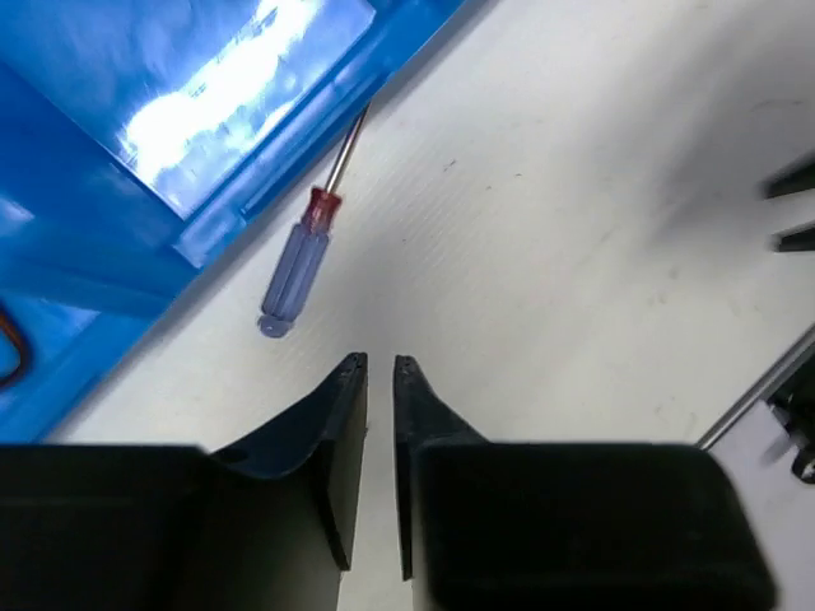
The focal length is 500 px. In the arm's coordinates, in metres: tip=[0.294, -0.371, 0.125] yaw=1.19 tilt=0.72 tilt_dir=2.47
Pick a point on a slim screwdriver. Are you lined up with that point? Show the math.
Slim screwdriver: at (296, 273)
Where the gripper would land, going straight down: (337, 304)
Offset right in the picture: about -0.020 m
Offset up in the picture: about 0.017 m
Picture right, in the arm's axes = (cos(yaw), sin(yaw)) = (cos(1.19), sin(1.19)) = (0.372, 0.928)
Picture up, in the arm's axes = (-sin(yaw), cos(yaw)) = (-0.928, 0.372)
Move = offset right * picture right + offset up * picture up = -0.020 * (0.372, 0.928) + 0.017 * (-0.928, 0.372) = (-0.023, -0.012) m
Target = tip + move = (0.294, -0.371) + (-0.023, -0.012) = (0.271, -0.383) m
Distance to move = sqrt((-0.023)^2 + (-0.012)^2) = 0.026 m
Lined up (within 0.02 m)? 0.026 >= 0.02, so no
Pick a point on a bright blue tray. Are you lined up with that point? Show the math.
Bright blue tray: at (159, 117)
Where the gripper would land, going straight down: (337, 304)
Offset right in the picture: about -0.074 m
Offset up in the picture: about 0.085 m
Picture right, in the arm's axes = (cos(yaw), sin(yaw)) = (cos(1.19), sin(1.19)) = (0.372, 0.928)
Picture up, in the arm's axes = (-sin(yaw), cos(yaw)) = (-0.928, 0.372)
Move = offset right * picture right + offset up * picture up = -0.074 * (0.372, 0.928) + 0.085 * (-0.928, 0.372) = (-0.106, -0.037) m
Target = tip + move = (0.294, -0.371) + (-0.106, -0.037) = (0.188, -0.408) m
Distance to move = sqrt((-0.106)^2 + (-0.037)^2) = 0.112 m
Lined up (within 0.02 m)? 0.112 >= 0.02, so no
